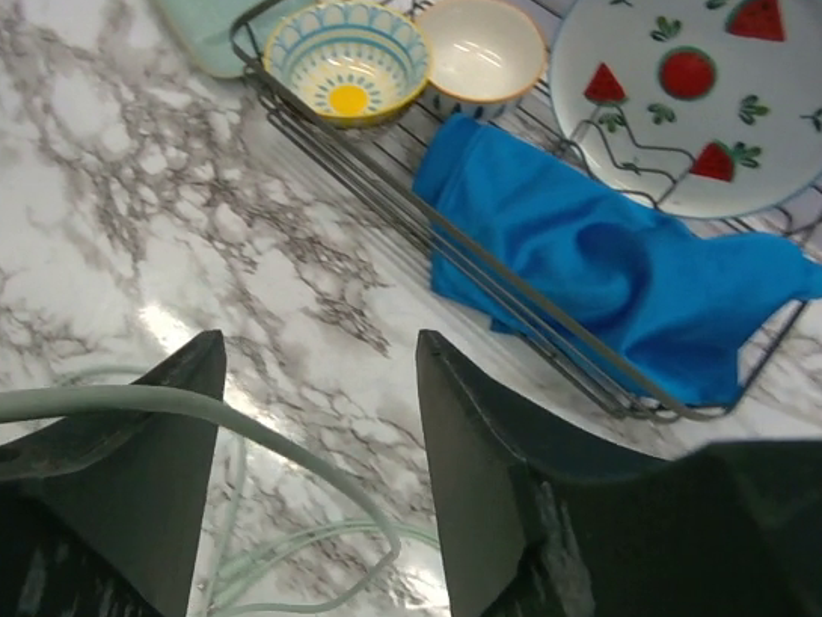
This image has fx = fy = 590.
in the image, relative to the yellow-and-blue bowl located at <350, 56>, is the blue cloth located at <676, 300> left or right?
right
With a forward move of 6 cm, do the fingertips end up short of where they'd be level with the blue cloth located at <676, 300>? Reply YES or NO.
YES
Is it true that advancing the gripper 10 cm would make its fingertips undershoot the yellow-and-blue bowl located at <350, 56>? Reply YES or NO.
YES
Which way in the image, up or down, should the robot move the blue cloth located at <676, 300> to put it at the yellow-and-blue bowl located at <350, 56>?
up
